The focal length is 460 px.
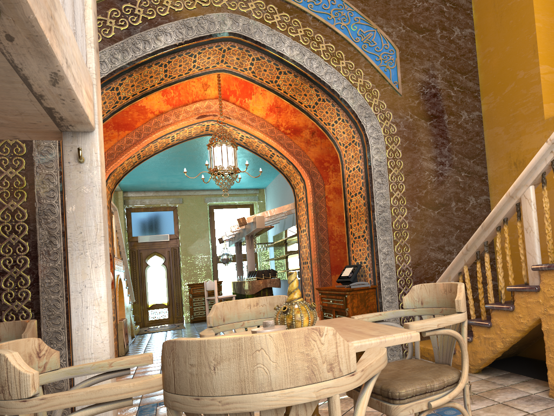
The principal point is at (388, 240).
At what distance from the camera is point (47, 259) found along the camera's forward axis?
4.78 metres

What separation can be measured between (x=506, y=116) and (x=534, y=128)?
662 mm

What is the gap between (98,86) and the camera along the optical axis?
3.39 metres

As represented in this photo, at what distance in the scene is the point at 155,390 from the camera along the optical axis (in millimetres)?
1661

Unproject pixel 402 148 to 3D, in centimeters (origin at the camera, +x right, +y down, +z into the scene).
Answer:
(19, -135, 673)

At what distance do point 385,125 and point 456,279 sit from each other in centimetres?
255

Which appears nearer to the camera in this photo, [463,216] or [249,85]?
[463,216]

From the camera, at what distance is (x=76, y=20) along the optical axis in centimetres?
308

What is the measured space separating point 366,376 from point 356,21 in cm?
620

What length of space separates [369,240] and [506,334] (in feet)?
8.66

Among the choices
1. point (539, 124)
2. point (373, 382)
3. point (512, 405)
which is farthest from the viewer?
point (539, 124)

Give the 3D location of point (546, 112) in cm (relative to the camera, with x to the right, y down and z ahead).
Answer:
(210, -173, 620)

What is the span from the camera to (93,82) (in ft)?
10.8

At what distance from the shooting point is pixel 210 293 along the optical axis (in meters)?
15.2

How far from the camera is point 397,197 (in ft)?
21.8

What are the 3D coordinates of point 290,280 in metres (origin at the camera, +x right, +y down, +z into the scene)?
(-0.52, 0.21, 2.45)

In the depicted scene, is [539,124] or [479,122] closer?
[539,124]

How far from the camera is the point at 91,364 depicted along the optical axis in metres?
2.14

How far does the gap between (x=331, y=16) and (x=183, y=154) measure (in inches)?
252

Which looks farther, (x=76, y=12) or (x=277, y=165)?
(x=277, y=165)

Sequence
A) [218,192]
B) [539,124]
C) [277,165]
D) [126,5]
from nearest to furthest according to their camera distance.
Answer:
[126,5] < [539,124] < [277,165] < [218,192]

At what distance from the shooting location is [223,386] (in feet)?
4.31

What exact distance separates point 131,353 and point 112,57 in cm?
646
